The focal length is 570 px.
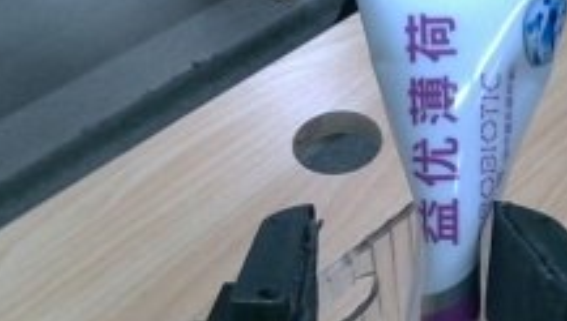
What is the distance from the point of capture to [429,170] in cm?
8.4

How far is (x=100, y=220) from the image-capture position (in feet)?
0.987

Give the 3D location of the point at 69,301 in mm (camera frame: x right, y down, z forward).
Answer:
(-98, 66, 268)

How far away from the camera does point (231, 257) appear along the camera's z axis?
0.884 feet

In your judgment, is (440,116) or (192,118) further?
(192,118)

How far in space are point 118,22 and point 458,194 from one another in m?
1.659

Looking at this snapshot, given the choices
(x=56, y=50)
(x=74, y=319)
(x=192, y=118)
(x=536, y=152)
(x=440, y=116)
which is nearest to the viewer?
(x=440, y=116)

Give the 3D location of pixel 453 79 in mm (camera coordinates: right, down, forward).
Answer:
(24, -12, 81)

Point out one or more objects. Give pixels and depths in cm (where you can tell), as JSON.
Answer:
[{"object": "holder", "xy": [367, 285]}, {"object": "tube", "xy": [463, 142], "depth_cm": 8.2}]

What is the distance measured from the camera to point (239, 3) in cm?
160.6

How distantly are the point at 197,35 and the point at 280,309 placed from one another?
1515 mm

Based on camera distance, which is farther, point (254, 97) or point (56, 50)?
point (56, 50)

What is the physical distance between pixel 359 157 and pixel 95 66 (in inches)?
51.79

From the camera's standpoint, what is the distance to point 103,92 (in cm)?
142.1

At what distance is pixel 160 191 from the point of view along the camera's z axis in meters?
0.308

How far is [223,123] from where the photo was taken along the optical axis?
338 mm

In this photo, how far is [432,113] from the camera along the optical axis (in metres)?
0.082

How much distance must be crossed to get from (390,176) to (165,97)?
3.733 ft
